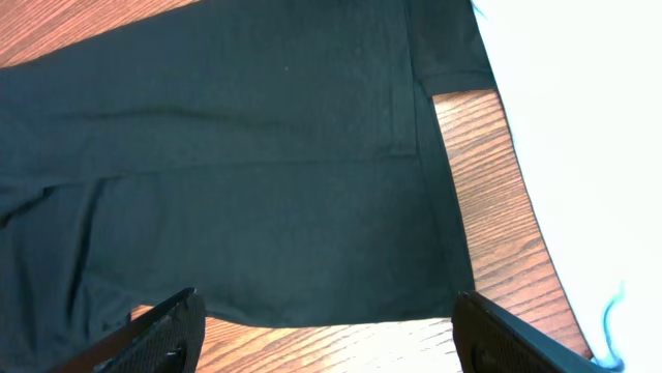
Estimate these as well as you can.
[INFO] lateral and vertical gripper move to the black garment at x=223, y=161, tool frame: left by 0.102 meters; down by 0.042 meters
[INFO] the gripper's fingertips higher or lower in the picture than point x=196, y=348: higher
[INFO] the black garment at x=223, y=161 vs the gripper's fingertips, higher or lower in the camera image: higher
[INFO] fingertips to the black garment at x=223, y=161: 0.255 meters
